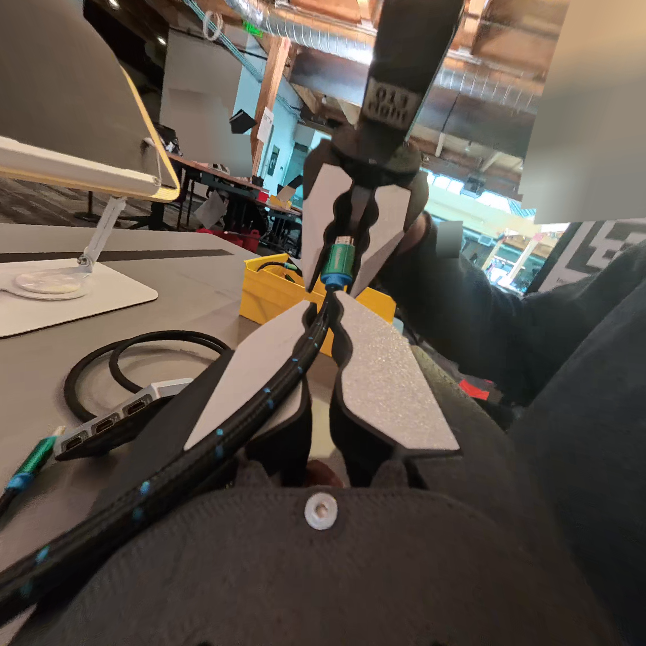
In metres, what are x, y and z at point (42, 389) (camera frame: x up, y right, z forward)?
(-0.060, -0.251, 0.243)

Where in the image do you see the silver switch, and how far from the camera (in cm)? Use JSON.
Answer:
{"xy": [115, 416], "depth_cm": 18.0}

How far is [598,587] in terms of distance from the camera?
0.136 m

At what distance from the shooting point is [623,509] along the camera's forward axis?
0.144 metres

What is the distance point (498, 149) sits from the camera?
11.802 ft

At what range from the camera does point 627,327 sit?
203mm

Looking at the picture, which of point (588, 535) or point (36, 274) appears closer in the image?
point (588, 535)

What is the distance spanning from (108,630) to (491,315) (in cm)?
38.0

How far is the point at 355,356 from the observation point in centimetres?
9.0

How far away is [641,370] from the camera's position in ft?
0.572

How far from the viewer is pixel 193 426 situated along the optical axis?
0.068 m

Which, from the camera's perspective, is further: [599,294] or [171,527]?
[599,294]

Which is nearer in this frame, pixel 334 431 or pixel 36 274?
pixel 334 431

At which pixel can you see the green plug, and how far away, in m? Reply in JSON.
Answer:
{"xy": [337, 258], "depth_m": 0.158}

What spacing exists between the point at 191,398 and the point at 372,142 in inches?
8.73

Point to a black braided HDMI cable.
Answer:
(265, 391)

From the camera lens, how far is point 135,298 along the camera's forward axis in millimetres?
423

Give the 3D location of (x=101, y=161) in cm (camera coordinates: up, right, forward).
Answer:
(19.9, -27.3, 33.4)

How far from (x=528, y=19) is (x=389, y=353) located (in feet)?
15.086

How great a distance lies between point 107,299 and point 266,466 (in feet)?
1.466
